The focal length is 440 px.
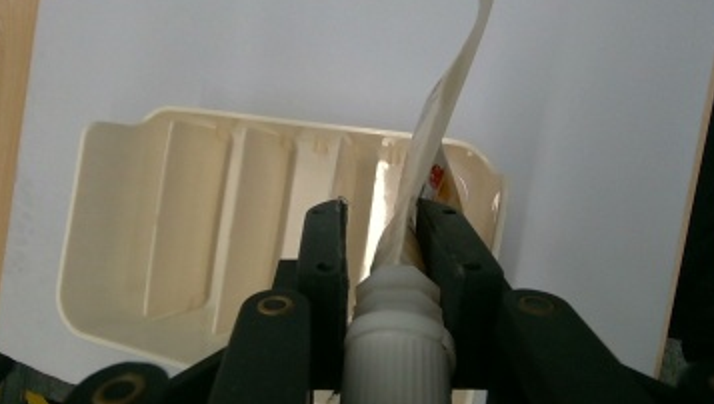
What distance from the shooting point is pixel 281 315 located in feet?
0.233

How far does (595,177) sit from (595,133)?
0.087 ft

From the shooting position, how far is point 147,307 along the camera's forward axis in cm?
26.0

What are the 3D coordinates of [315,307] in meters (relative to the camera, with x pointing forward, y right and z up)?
(0.080, -0.008, -0.019)

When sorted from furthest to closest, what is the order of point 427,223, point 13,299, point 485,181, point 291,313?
point 13,299, point 485,181, point 427,223, point 291,313

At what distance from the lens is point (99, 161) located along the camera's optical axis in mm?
248

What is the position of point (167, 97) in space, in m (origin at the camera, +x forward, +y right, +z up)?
(0.330, -0.147, 0.081)

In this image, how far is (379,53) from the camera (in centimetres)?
29.7

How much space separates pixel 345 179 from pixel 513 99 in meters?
0.118

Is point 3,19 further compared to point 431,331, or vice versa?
point 3,19

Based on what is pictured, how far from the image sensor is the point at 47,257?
352 mm

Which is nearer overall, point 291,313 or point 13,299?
point 291,313

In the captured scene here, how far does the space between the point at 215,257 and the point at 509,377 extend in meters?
0.279

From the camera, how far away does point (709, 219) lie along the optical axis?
32.7cm

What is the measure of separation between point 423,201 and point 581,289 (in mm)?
198

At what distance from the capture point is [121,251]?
10.68 inches

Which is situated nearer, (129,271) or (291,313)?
(291,313)

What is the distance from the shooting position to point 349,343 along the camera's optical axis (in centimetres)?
7.7

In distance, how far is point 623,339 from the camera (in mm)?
262

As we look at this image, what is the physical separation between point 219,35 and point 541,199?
0.833 ft

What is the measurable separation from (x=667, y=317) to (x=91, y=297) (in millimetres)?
341

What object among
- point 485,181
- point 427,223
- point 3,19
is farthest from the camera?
point 3,19

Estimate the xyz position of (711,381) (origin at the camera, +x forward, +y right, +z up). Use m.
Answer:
(0.064, 0.051, -0.026)
